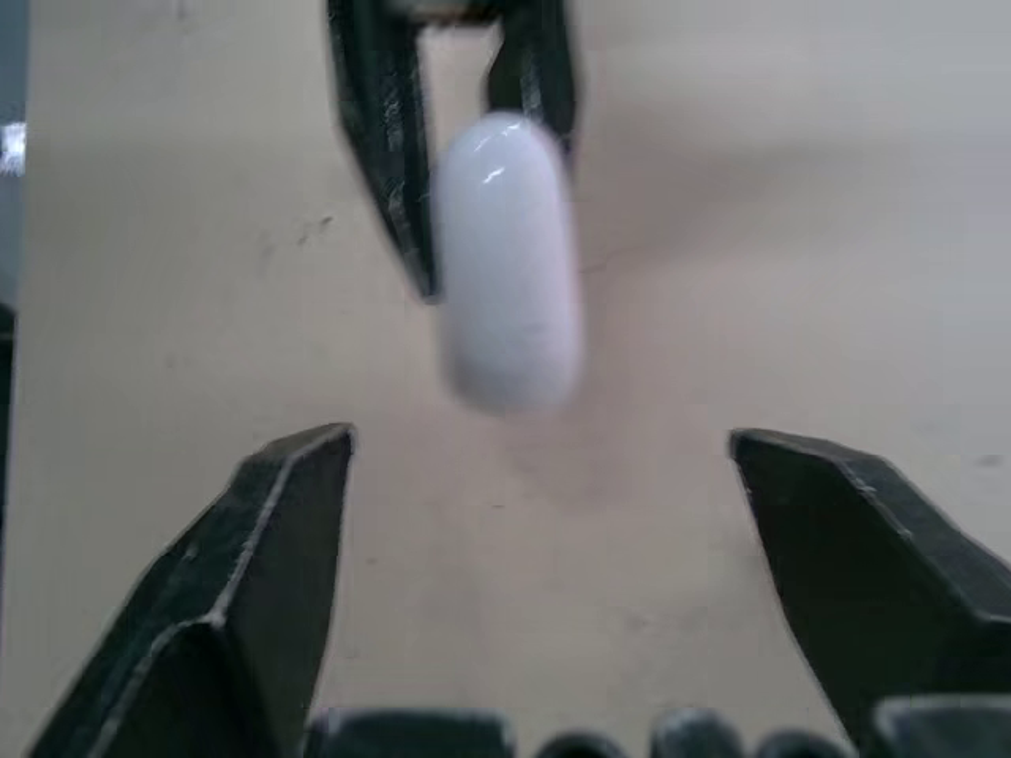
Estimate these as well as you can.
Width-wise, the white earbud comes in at 2.3 cm.
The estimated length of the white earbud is 5.0 cm.
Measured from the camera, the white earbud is 9.9 cm away.
